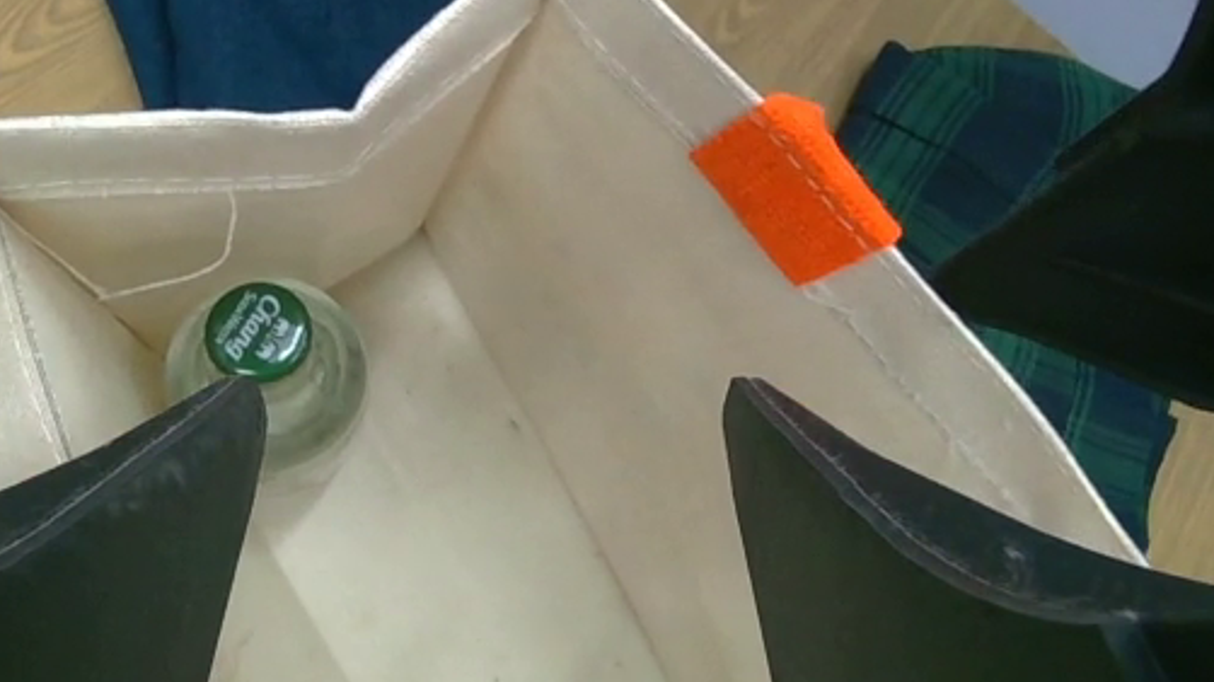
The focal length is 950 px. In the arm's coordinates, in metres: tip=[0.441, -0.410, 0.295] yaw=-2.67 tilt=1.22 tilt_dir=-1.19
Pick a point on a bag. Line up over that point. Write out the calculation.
Bag: at (480, 170)
Going straight down, the gripper lands at: (374, 527)
Gap right in the picture: about 0.021 m
Gap up in the picture: about 0.104 m
Picture right, in the arm's axes = (cos(yaw), sin(yaw)) = (cos(-2.67), sin(-2.67)) = (-0.891, -0.454)
Picture up, in the arm's axes = (-sin(yaw), cos(yaw)) = (0.454, -0.891)
Move = gap right * picture right + gap up * picture up = 0.021 * (-0.891, -0.454) + 0.104 * (0.454, -0.891) = (0.029, -0.102) m
Target = tip + move = (0.441, -0.410) + (0.029, -0.102) = (0.470, -0.512) m
Length of the move = sqrt(0.029^2 + (-0.102)^2) = 0.106 m
Lined up before the move (within 0.02 m)? 0.106 >= 0.02, so no
